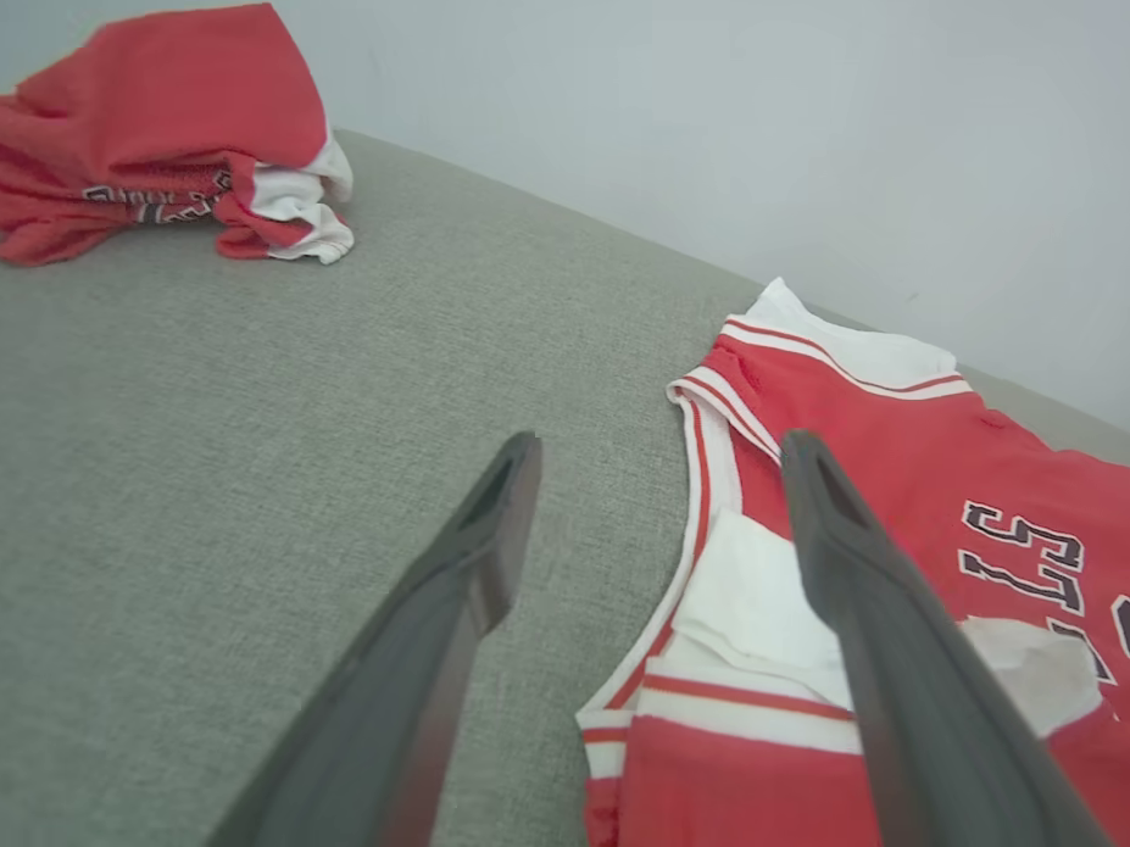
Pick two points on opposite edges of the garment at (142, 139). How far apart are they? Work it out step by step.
True size ≈ 8.7 cm
Edges: (141, 17), (143, 223)
Size in pixels = √((143 - 141)² + (223 - 17)²) = 206 px
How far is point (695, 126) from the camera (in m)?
0.555
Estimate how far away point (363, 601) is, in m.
0.167
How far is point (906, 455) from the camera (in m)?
0.296
